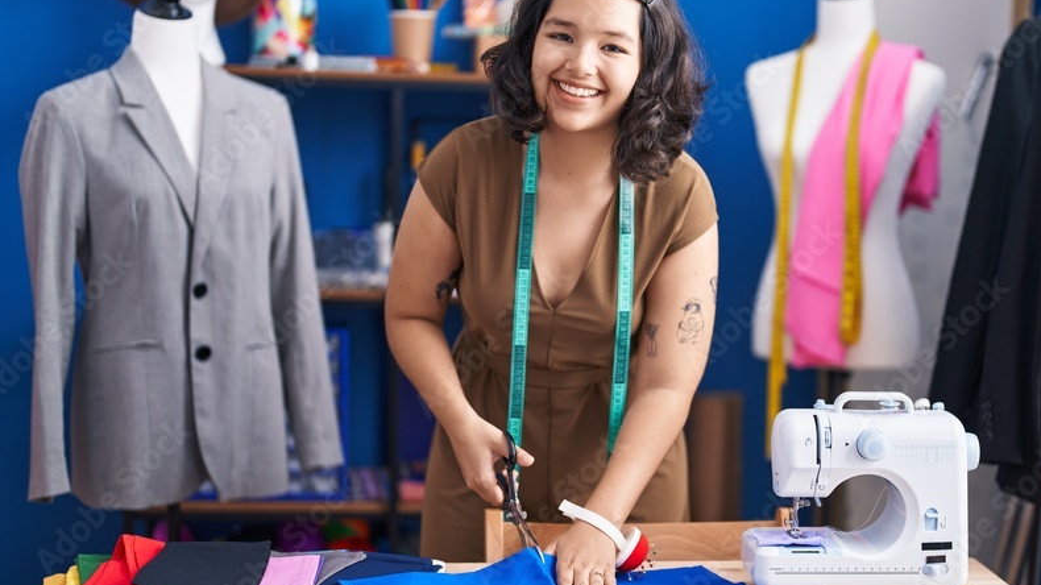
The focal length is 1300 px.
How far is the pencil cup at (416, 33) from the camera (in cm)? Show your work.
Edges: (417, 9), (417, 64)
True size ≈ 14.7 cm
Apparent size = 64 - 9 = 55 px
Depth = focal length * true size / apparent size = 1300 * 14.7 / 55 = 347.5 cm
